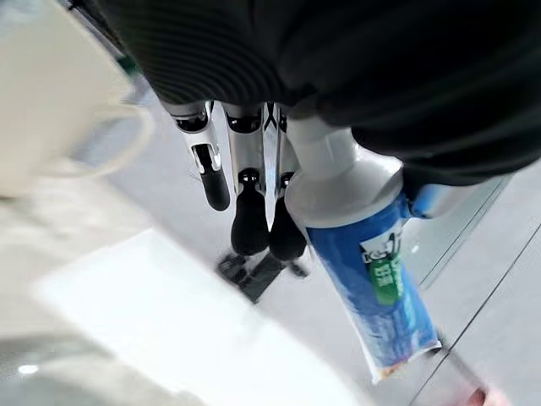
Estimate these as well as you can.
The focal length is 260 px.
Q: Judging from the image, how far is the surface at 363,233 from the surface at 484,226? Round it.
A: I'd say 34 in.
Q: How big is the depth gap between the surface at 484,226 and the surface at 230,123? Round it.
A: The surface at 484,226 sits 24 in further back.
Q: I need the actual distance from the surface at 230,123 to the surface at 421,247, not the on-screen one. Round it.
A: About 28 in, straight-line.
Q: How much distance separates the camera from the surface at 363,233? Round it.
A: Approximately 3 in.
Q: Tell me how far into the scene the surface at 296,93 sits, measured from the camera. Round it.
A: About 3 in from the camera.
